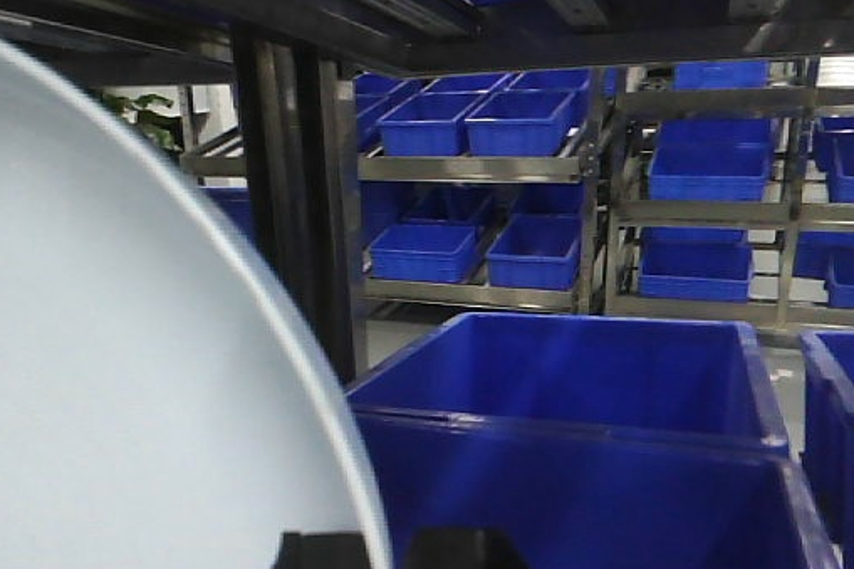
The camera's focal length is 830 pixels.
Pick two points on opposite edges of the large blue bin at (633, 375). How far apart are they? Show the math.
Actual size ≈ 37.5 cm
Endpoints: (399, 352), (773, 390)
Apparent size = √((773 - 399)² + (390 - 352)²) = 376 px
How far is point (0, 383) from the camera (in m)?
0.163
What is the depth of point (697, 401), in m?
0.981
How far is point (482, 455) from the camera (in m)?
0.610
